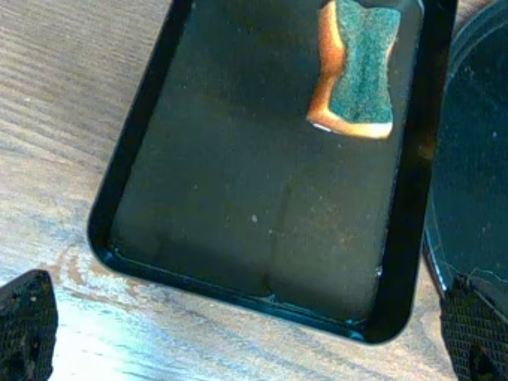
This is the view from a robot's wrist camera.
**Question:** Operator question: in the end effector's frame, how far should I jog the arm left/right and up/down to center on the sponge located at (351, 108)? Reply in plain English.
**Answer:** To line the gripper up with the sponge located at (351, 108) in its own frame, it should move 65 mm to the right and 57 mm down.

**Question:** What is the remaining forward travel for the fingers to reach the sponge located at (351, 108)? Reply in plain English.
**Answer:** The gripper's remaining advance to be level with the sponge is 220 mm.

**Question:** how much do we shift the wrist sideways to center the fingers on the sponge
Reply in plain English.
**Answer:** Measured sideways from the fingers, the position of the sponge is 65 mm to the right.

